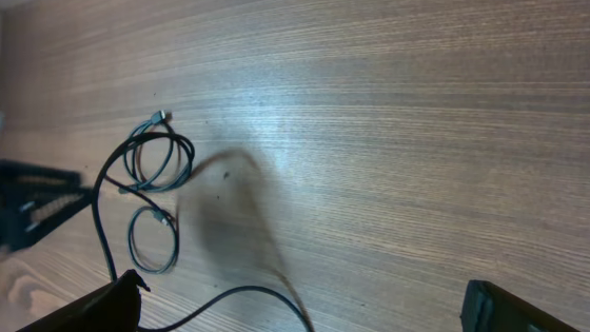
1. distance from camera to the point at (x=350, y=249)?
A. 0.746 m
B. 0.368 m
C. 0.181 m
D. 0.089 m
B
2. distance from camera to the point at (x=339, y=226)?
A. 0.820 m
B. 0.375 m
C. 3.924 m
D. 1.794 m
B
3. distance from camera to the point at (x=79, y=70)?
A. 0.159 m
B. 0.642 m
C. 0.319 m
B
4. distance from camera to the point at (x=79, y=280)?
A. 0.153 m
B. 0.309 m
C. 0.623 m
C
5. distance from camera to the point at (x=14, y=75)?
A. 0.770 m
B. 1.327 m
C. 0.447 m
A
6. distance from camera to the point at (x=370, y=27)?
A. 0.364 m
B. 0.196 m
A
